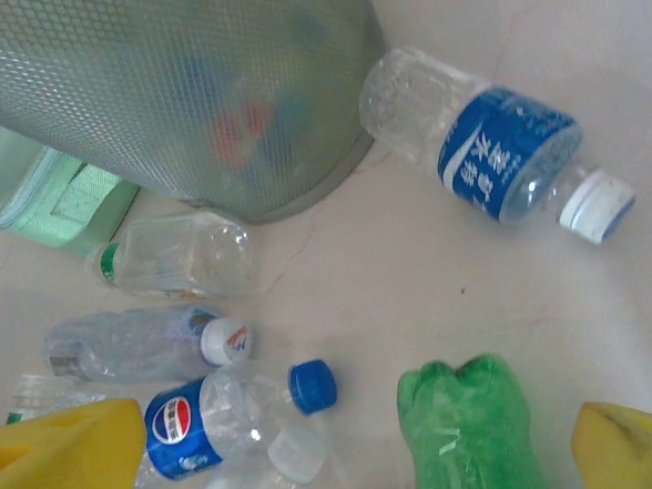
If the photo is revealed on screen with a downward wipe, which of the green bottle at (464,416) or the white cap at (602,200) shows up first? The white cap
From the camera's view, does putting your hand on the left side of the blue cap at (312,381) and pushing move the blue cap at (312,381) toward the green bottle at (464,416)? Yes
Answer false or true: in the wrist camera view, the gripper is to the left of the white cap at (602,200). True
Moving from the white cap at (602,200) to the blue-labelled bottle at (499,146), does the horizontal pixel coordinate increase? No
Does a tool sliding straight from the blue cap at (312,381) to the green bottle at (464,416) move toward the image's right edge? Yes
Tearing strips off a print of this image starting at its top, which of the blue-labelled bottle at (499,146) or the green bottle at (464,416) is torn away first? The blue-labelled bottle
